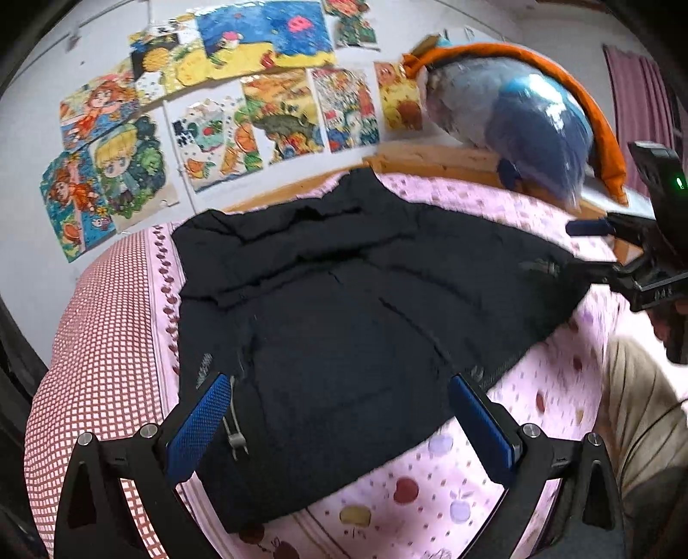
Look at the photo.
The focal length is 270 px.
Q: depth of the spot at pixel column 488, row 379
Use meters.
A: About 0.171 metres
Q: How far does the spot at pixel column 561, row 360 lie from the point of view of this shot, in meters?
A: About 0.183 metres
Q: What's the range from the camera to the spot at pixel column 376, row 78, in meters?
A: About 0.850 metres
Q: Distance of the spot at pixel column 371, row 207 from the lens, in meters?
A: About 0.533 metres
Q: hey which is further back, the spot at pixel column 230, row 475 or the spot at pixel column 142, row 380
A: The spot at pixel column 142, row 380
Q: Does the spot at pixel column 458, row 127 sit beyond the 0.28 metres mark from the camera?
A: Yes
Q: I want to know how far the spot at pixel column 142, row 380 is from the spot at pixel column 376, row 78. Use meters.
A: About 1.273 metres
